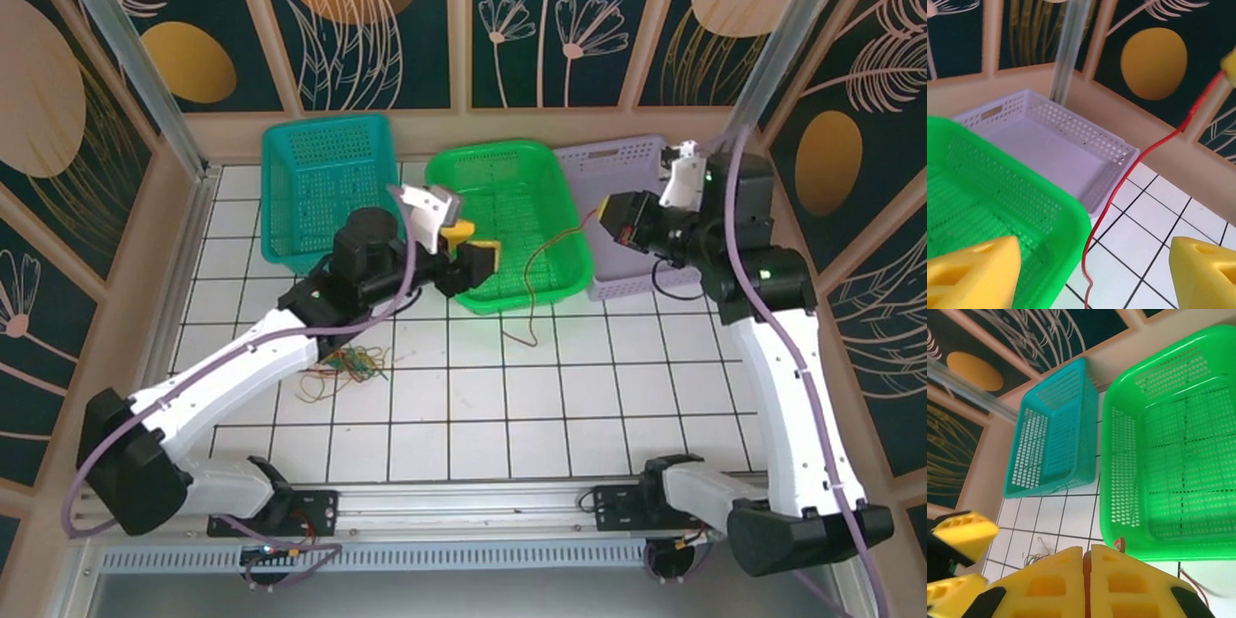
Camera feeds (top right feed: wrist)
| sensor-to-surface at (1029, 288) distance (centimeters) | 36.9 |
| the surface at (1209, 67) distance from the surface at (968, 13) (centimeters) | 52.0 |
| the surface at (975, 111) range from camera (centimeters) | 53.5 |
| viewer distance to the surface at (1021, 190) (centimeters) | 42.7 |
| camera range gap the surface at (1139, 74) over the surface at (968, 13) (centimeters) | 17.5 |
